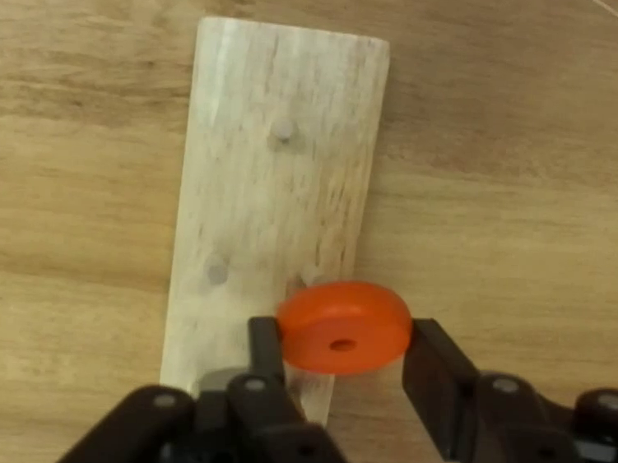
The orange disk at column 345, row 330 — how wide is it in reality?
Answer:
3.3 centimetres.
